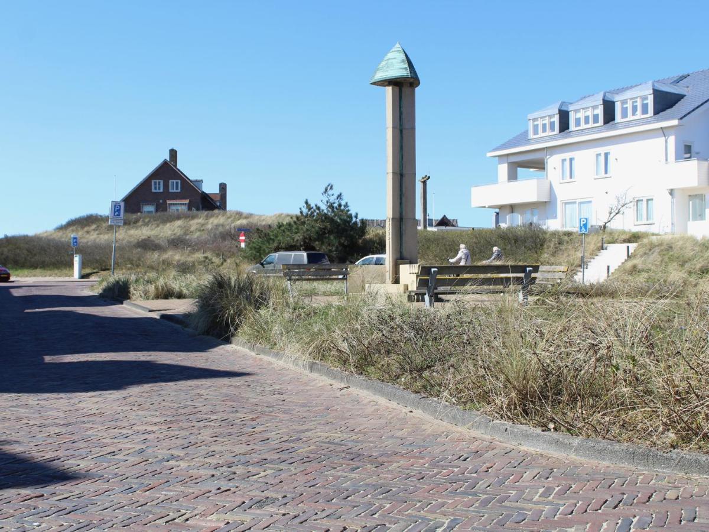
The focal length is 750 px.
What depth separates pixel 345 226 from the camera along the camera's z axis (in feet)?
138

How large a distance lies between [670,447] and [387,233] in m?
14.5

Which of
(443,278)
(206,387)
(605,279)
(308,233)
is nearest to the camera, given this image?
(206,387)

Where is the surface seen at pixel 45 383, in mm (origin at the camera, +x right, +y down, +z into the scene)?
(-3633, 1384, 8750)

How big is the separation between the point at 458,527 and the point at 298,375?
5.40 m

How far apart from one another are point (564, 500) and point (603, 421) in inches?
52.0

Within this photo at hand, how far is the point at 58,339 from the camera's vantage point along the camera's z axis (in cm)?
1307

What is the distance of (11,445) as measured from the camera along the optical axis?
594 centimetres

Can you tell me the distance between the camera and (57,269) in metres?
51.5

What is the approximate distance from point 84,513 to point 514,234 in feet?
119

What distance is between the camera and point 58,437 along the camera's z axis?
622cm

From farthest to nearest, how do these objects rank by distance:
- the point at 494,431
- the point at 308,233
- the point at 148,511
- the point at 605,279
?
the point at 308,233 > the point at 605,279 > the point at 494,431 > the point at 148,511

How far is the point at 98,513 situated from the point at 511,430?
3151 mm

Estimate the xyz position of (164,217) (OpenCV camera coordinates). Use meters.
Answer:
(-19.07, -4.84, 74.81)

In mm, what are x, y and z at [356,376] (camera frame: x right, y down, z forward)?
(23, 1248, 8391)

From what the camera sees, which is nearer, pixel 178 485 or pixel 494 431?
pixel 178 485

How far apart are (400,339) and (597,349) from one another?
2.74 meters

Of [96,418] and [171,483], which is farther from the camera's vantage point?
[96,418]

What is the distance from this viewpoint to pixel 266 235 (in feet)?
138

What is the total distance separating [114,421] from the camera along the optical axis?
22.1ft

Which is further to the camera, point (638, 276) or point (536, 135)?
point (536, 135)

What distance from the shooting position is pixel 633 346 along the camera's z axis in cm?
641

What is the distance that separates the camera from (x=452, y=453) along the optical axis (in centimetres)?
570
